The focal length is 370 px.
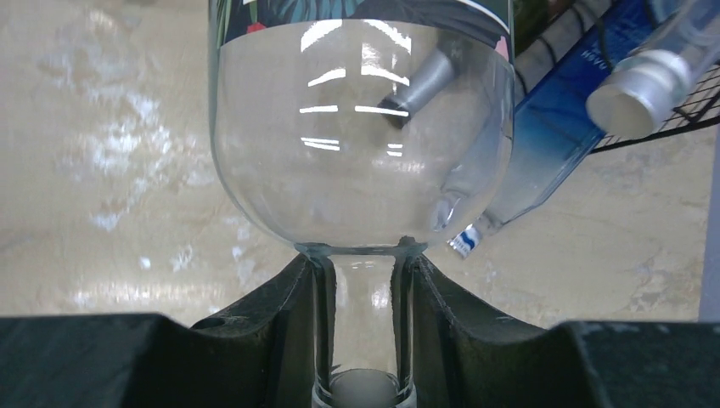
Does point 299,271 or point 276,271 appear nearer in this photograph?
point 299,271

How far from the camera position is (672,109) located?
171 mm

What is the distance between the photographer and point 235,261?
1.043 ft

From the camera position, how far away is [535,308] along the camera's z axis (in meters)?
0.344

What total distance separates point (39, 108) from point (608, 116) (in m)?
0.411

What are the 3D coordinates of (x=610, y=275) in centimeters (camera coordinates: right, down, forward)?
(23.3, 6.4, 35.0)

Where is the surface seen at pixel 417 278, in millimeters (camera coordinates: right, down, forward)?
(15, 21, 111)

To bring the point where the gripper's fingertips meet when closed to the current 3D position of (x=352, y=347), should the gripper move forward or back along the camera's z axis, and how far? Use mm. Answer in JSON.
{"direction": "back", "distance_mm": 39}

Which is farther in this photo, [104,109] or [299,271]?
[104,109]

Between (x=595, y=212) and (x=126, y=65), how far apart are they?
1.442 feet

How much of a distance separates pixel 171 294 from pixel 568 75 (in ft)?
1.190

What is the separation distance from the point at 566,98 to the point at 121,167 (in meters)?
0.358

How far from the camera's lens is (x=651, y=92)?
0.165 metres

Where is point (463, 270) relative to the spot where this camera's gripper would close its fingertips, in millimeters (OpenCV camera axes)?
(90, 30, 188)

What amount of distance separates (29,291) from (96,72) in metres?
0.190

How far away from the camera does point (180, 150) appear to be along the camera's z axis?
31.2 cm

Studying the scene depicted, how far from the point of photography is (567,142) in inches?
10.52

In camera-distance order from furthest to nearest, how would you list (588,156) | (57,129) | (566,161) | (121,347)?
(588,156)
(57,129)
(566,161)
(121,347)

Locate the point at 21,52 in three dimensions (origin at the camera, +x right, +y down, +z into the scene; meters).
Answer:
(-0.283, -0.129, 0.300)

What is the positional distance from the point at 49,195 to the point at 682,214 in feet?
1.888

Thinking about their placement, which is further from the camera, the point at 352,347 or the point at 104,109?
the point at 104,109

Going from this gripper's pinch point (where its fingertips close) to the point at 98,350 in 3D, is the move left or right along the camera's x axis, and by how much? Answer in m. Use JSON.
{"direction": "left", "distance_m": 0.021}

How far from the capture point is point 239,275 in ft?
1.045

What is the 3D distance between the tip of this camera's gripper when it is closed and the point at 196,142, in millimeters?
234

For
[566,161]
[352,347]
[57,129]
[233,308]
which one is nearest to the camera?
[233,308]

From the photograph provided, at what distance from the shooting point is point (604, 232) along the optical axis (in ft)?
1.144

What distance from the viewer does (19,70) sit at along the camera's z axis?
0.300 meters
